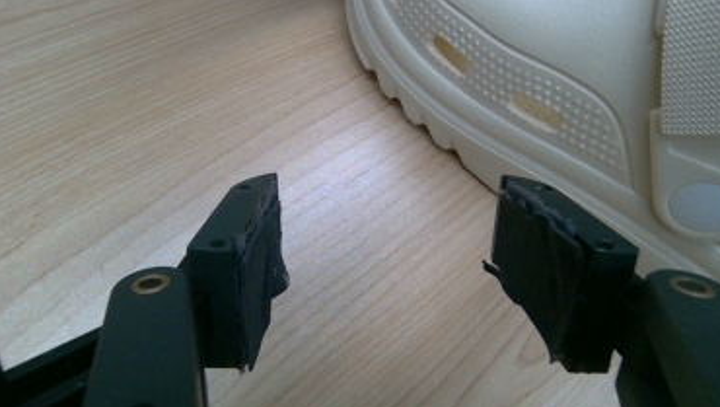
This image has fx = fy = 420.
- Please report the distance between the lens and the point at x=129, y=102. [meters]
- About 0.156 m.
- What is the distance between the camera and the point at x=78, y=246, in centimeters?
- Somewhere near 13.3 cm.
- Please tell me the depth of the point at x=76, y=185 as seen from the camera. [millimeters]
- I'd say 140 mm.
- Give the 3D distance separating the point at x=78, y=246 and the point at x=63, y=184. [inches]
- Roughly 0.9 in in a straight line.
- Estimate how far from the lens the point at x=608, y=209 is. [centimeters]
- Somewhere near 14.5 cm.
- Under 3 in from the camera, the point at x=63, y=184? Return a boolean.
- false
